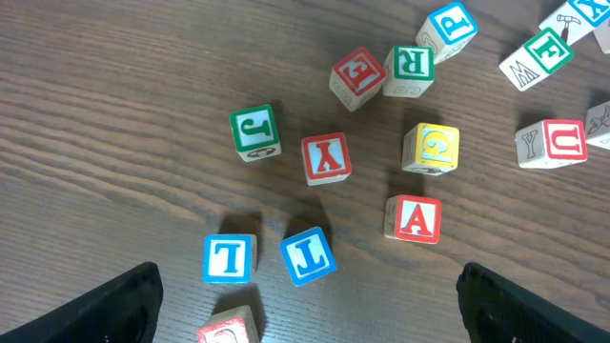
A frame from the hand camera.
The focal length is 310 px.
**Question:** need width of the yellow block
Report lengths in cm.
**Answer:** 3.0 cm

